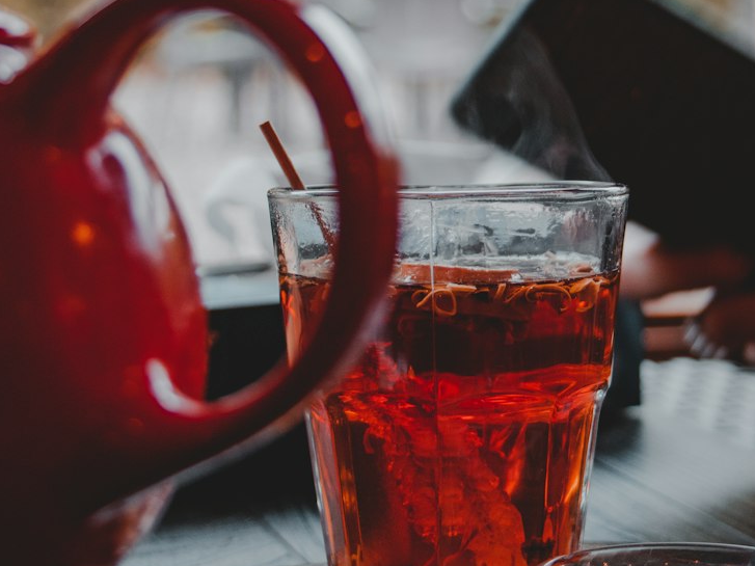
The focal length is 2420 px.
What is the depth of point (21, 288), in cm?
43.4
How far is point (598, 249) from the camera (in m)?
0.578
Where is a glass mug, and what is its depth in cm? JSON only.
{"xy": [459, 387], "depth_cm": 57.4}
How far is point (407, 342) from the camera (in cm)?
57.4
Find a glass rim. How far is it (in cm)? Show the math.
Position in the image: (478, 189)
Edge pixels: (269, 192), (627, 189)
Size in the image = √((627 − 269)² + (192 − 189)²) = 358 px
Physical size ≈ 8.6 cm
Depth = focal length × physical size ÷ size in the image = 2420 × 8.6 ÷ 358 = 58.1 cm
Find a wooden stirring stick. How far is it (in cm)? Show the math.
Position in the image: (294, 177)
Edge pixels: (263, 120), (333, 248)
Size in the image = √((333 − 263)² + (248 − 120)²) = 146 px
Physical size ≈ 3.7 cm
Depth = focal length × physical size ÷ size in the image = 2420 × 3.7 ÷ 146 = 61.3 cm
